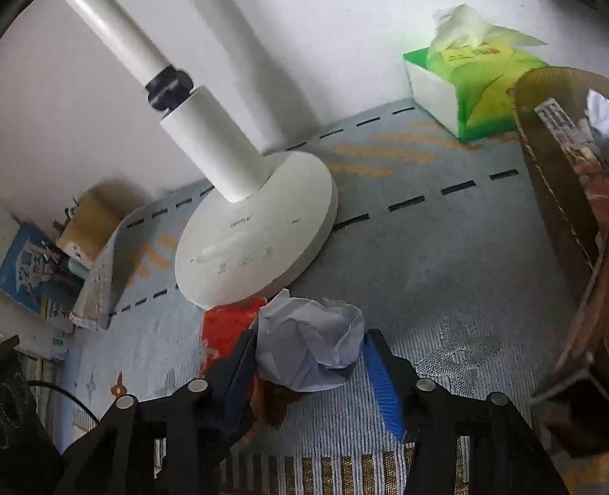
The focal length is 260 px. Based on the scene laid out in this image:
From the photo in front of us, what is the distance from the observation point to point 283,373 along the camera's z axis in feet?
0.339

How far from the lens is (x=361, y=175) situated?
19.0cm

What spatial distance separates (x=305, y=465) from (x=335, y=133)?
26.8cm

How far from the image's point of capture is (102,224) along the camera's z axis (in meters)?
0.265

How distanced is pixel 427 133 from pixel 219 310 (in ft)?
0.693

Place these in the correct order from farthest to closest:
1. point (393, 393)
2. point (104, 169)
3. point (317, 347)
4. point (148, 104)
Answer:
1. point (104, 169)
2. point (148, 104)
3. point (317, 347)
4. point (393, 393)

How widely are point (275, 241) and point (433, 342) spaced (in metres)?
0.111

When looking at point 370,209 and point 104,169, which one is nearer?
point 370,209

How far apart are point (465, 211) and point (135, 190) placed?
0.368 m

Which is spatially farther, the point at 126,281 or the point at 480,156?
the point at 126,281

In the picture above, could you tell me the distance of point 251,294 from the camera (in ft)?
0.494

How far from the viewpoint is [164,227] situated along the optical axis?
0.291m

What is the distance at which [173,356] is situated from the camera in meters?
0.172

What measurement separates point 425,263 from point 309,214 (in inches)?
3.09

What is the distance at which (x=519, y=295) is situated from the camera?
0.309ft

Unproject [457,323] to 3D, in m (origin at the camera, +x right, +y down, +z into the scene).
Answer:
(0.073, 0.035, 0.104)

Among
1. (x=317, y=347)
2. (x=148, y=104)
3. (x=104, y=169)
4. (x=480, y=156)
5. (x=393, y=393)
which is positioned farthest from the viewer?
(x=104, y=169)

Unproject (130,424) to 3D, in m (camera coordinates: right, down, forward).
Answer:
(-0.052, 0.050, 0.049)

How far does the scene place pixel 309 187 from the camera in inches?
7.16

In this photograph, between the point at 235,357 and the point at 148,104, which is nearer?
the point at 235,357

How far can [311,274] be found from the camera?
159 mm

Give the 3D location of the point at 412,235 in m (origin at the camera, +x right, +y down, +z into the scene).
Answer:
(0.063, -0.008, 0.142)

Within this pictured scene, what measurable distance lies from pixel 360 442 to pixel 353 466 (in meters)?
0.013
